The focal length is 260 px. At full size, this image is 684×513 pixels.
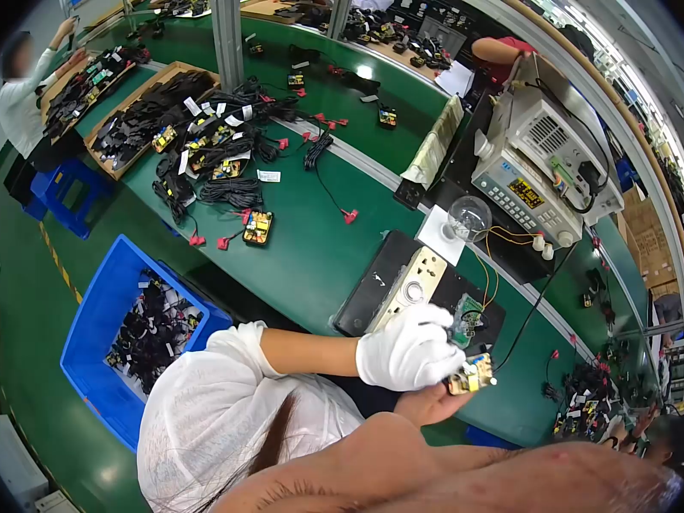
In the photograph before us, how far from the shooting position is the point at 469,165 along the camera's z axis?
0.42 metres

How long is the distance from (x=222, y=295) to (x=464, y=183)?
121.1 centimetres

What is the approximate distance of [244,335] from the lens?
346 millimetres

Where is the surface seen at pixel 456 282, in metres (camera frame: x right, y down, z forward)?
(0.202, 0.045, 0.430)

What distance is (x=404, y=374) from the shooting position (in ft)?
0.74

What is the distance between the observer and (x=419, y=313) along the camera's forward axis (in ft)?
0.83

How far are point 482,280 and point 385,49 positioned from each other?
2.603 feet

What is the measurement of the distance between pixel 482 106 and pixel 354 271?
522 millimetres

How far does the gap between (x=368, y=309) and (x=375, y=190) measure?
0.22 m

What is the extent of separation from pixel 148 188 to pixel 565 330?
1.03 meters

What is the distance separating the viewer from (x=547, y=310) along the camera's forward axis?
19.57 inches

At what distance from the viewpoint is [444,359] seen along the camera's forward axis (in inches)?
8.64

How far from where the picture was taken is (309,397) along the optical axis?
11.00 inches

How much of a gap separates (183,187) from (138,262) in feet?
1.87

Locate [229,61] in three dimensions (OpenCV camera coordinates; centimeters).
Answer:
(-22.9, -40.2, 39.3)

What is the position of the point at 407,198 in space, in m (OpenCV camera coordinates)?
(0.124, -0.110, 0.477)

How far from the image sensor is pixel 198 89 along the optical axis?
471mm

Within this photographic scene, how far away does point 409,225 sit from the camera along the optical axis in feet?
1.55
